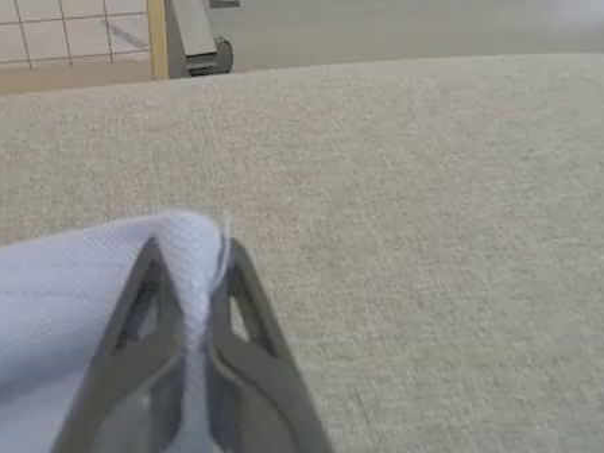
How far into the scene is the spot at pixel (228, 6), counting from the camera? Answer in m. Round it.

0.98

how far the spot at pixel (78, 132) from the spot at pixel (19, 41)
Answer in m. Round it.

0.57

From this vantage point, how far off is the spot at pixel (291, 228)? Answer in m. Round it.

0.22

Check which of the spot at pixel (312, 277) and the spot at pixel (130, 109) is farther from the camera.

spot at pixel (130, 109)

